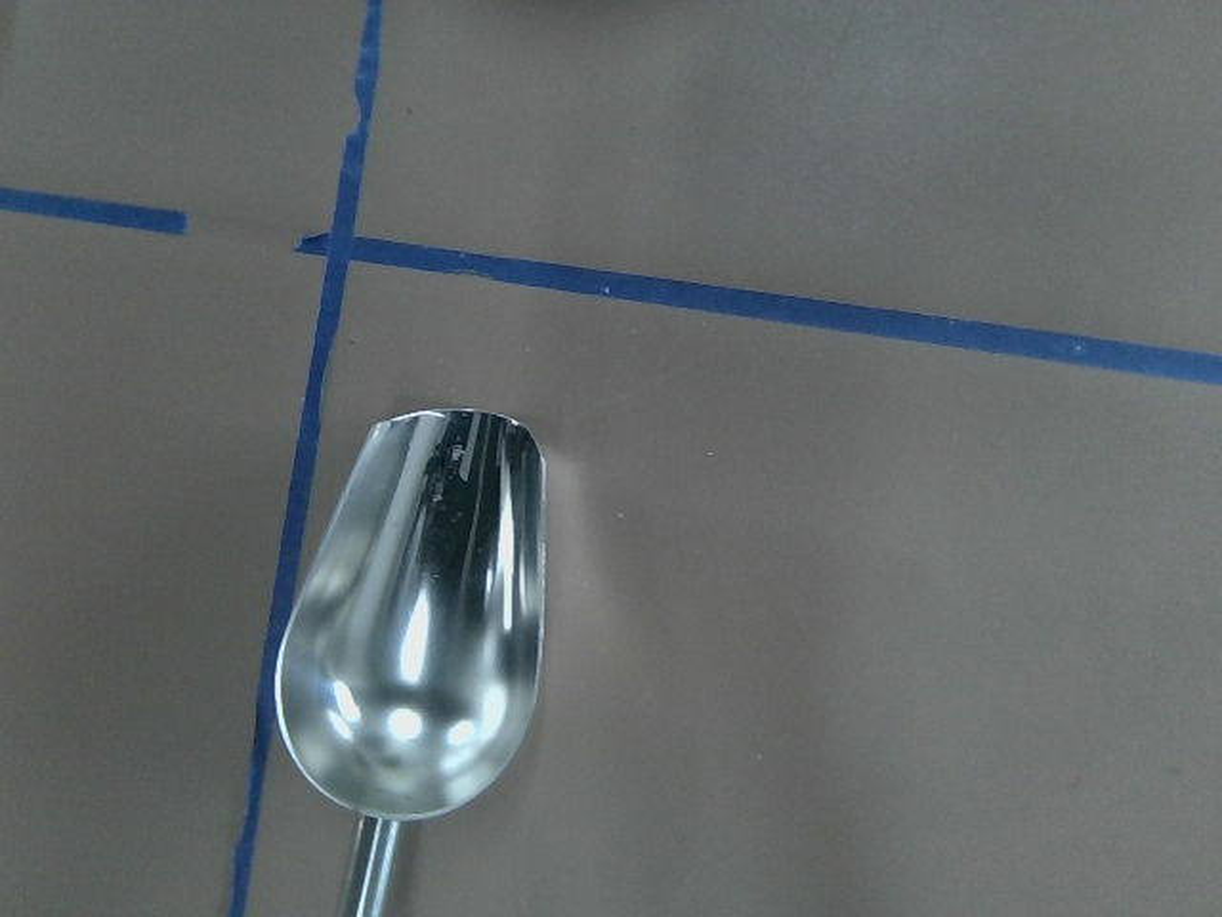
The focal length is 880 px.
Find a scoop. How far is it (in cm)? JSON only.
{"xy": [413, 639], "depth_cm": 32.9}
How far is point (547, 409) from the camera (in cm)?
34.9
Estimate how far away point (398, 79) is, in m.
0.359
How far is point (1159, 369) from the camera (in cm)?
30.7
